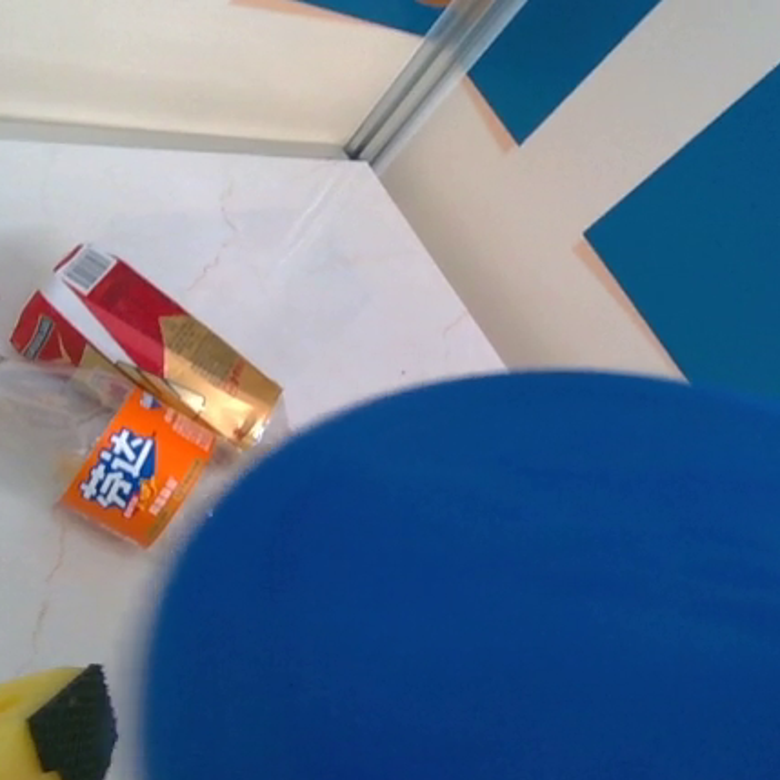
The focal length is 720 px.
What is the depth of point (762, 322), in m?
0.63
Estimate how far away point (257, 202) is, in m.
0.61
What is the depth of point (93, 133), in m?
0.54
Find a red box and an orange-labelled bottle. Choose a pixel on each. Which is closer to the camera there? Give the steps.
Red box: at (108, 319), depth ≈ 37.2 cm
Orange-labelled bottle: at (131, 473), depth ≈ 33.7 cm
Compare the depths: 33.7 < 37.2
Answer: orange-labelled bottle
